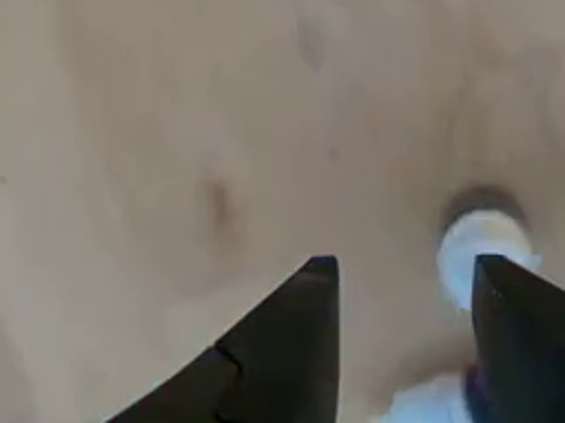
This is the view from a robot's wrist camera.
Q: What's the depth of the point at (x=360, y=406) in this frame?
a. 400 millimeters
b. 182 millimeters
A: b
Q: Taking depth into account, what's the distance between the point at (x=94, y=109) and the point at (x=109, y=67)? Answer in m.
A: 0.012 meters
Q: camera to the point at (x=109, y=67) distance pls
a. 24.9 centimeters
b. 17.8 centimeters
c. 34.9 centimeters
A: b
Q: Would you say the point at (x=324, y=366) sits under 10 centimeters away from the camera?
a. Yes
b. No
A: a
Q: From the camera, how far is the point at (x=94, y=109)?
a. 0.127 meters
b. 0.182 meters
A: b
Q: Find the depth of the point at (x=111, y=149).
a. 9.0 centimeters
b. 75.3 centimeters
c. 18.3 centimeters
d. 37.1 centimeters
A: c
